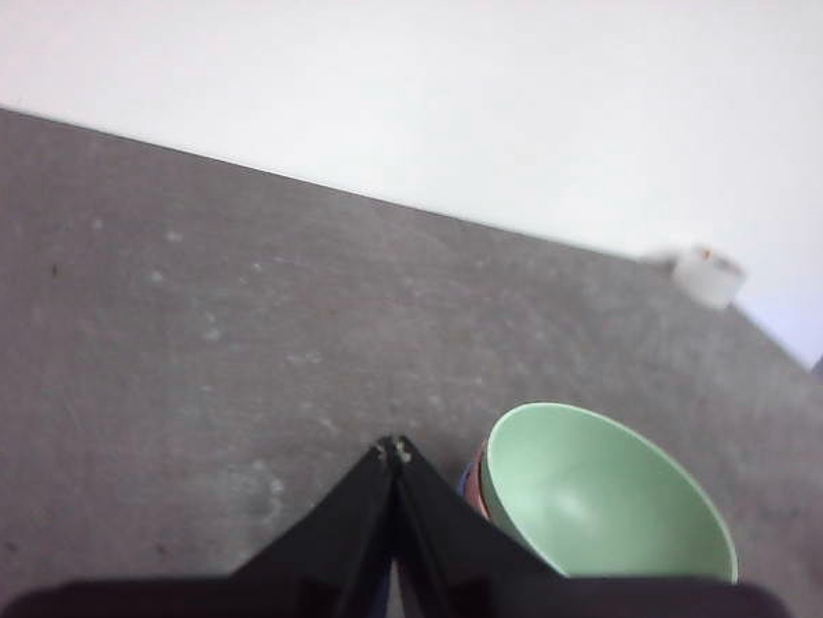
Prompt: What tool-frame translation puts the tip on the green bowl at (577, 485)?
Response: right by 12.7cm, down by 18.0cm, forward by 25.4cm

